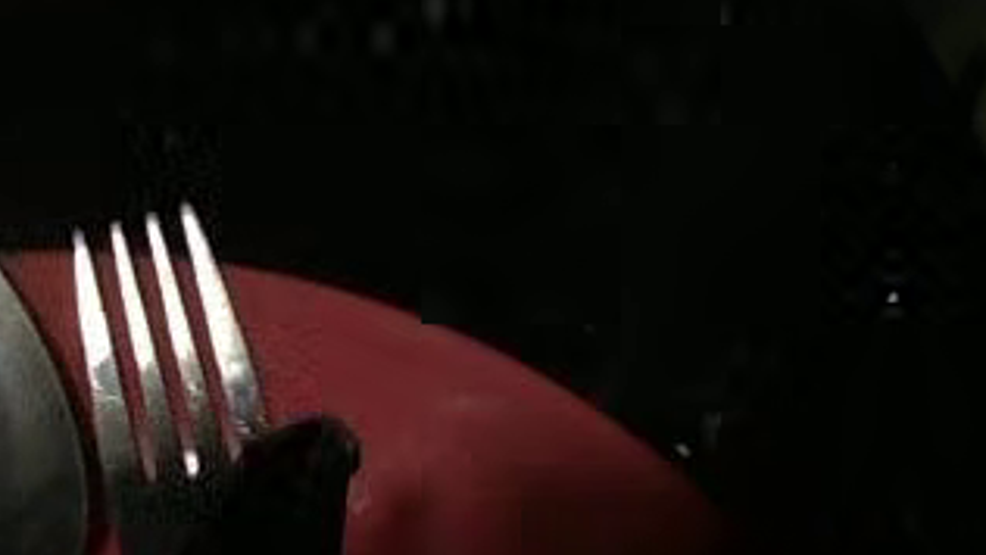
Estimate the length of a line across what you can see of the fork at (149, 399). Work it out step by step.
Physical span ≈ 2.3 cm
Edges: (91, 411), (256, 379)
Apparent span = √((256 - 91)² + (411 - 379)²) = 168 px
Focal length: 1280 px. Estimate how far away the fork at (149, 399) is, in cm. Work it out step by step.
Distance from the camera = focal length × physical span / apparent span = 1280 × 2.3 / 168 = 17.5 cm
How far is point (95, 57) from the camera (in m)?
0.228
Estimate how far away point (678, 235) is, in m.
0.221
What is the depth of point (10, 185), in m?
0.200
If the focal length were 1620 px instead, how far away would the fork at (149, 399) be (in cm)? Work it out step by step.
Distance from the camera = focal length × physical span / apparent span = 1620 × 2.3 / 168 = 22.2 cm
